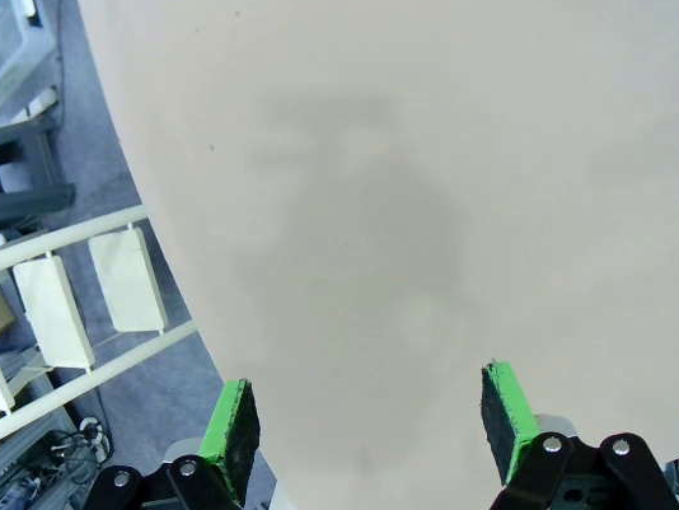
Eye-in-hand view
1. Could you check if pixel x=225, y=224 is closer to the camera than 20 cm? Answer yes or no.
no
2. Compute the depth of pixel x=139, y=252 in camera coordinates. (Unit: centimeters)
113.9
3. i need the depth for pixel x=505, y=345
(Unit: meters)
0.308
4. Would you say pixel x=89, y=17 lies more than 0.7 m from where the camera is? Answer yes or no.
no
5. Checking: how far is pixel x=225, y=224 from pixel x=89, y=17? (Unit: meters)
0.210
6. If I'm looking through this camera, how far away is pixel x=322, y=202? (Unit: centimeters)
30.6
